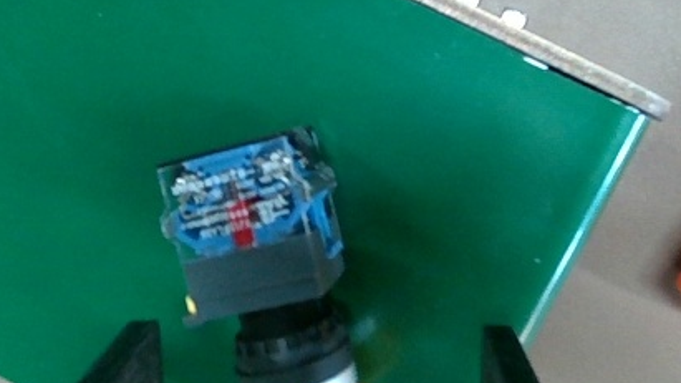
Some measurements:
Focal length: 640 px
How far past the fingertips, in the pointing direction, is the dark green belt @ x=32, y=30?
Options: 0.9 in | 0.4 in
0.9 in
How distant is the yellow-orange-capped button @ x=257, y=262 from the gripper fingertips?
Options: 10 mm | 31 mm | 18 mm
31 mm
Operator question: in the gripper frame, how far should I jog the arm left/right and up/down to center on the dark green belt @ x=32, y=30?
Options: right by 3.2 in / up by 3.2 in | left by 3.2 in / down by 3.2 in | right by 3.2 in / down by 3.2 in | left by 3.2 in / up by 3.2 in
left by 3.2 in / up by 3.2 in
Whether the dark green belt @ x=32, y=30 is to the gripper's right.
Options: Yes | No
No
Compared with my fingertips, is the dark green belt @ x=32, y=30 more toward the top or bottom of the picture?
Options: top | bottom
top
